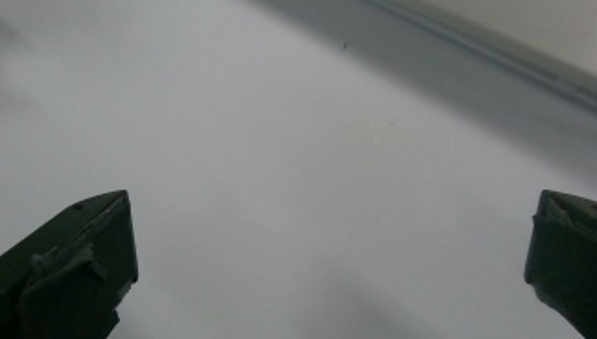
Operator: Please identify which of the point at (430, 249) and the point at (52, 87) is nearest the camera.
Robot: the point at (430, 249)
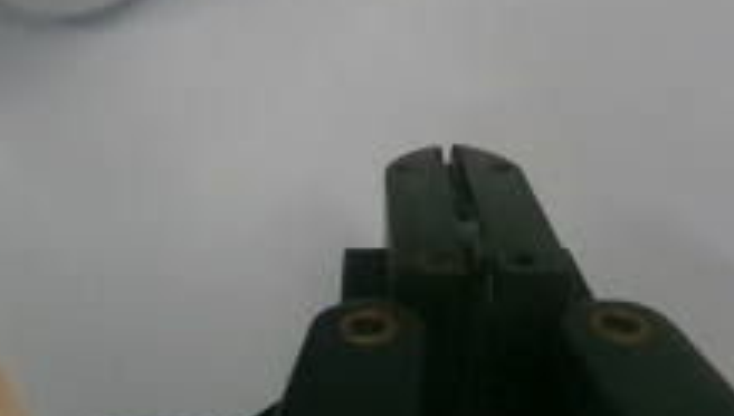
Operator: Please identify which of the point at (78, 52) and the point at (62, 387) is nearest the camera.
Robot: the point at (62, 387)
